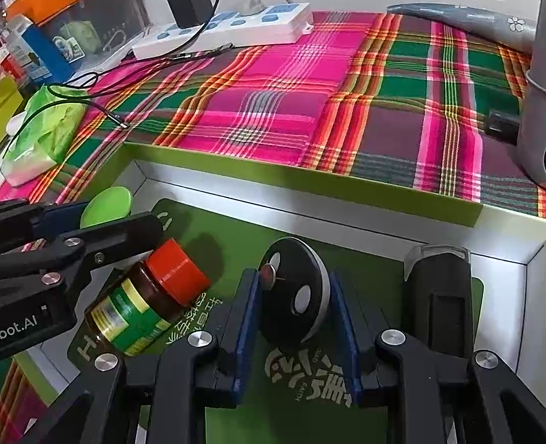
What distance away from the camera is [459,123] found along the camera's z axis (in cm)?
16.7

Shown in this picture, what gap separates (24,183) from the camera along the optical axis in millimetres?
269

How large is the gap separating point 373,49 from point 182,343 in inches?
11.23

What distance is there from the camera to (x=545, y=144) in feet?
0.340

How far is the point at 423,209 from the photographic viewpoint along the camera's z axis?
0.114 metres

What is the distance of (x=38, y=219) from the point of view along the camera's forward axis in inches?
5.14

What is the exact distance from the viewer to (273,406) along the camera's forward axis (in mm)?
109

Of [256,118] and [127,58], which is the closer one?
[256,118]

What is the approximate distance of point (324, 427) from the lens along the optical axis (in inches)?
3.93

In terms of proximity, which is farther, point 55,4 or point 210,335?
point 55,4

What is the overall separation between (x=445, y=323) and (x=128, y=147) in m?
0.194

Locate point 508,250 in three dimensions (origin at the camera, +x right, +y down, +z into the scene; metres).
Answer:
(0.101, 0.014, 0.107)

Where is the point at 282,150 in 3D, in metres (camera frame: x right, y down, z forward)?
(0.006, -0.044, 0.193)

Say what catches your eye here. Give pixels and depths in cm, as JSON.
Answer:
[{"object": "red-lidded jar", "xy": [147, 302], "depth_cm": 12.3}, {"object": "black round disc", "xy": [292, 297], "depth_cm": 10.8}]

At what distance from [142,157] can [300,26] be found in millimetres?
230

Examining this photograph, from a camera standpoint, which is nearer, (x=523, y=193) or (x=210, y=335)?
(x=210, y=335)

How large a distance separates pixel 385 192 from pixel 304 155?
78 millimetres

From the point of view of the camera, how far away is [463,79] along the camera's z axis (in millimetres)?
195
